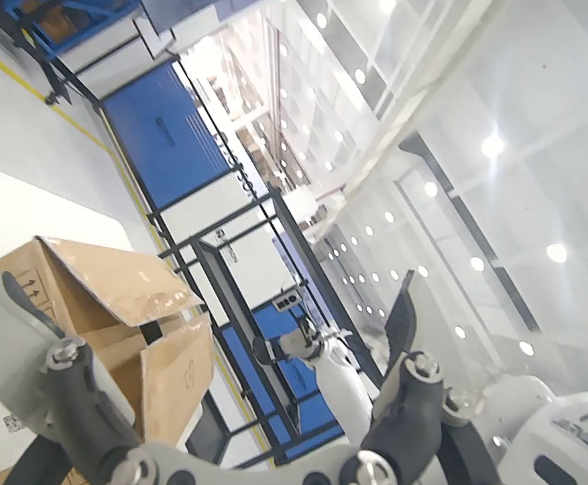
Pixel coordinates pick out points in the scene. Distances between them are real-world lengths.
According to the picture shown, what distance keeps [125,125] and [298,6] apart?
3079 mm

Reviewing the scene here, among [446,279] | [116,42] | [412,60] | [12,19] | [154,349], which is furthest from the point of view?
[446,279]

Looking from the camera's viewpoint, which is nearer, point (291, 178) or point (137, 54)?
point (137, 54)

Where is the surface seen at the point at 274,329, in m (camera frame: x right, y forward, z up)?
(-0.197, 3.260, -0.893)

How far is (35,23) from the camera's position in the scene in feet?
7.385

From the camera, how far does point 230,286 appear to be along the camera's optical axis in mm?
1363

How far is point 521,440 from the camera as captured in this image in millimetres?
425

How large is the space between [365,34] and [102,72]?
137.09 inches

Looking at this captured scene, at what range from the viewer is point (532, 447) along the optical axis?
40.0cm

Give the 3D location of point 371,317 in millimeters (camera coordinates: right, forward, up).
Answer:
(1539, 6551, -1497)

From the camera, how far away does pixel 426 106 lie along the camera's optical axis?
4856 mm

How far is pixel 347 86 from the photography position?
16.815ft

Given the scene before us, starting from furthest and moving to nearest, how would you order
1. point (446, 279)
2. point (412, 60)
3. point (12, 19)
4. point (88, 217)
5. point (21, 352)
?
point (446, 279)
point (412, 60)
point (12, 19)
point (88, 217)
point (21, 352)

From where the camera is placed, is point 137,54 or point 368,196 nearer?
point 137,54

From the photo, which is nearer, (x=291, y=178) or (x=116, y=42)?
(x=116, y=42)

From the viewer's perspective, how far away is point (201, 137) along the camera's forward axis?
3413 mm

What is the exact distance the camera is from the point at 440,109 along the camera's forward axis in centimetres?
493.9

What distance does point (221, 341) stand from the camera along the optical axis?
10.434 feet

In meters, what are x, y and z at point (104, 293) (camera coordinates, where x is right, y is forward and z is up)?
(-0.170, 0.267, -0.045)

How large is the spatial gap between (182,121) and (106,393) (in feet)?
12.402

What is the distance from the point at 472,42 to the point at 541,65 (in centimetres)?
91.3

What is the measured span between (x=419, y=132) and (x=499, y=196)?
58.60 inches

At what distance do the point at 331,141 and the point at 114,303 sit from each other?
590.7 cm
